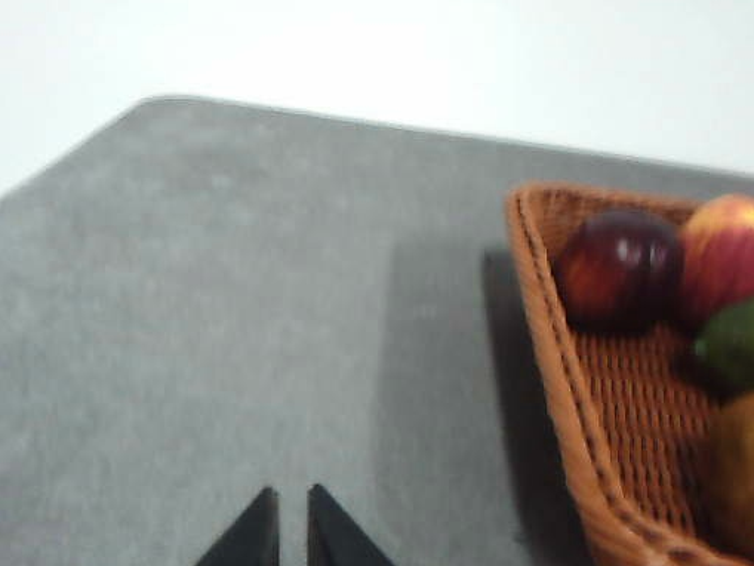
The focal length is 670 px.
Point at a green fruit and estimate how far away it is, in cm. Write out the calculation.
Location: (725, 347)
Endpoints: (725, 308), (725, 387)
Apparent size = 387 − 308 = 79 px
Physical size ≈ 3.7 cm
Depth = focal length × physical size / apparent size = 670 × 3.7 / 79 = 31.4 cm
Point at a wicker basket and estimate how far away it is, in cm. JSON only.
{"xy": [630, 421], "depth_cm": 31.3}
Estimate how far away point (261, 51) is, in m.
0.677
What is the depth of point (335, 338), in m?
0.367
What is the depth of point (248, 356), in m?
0.348
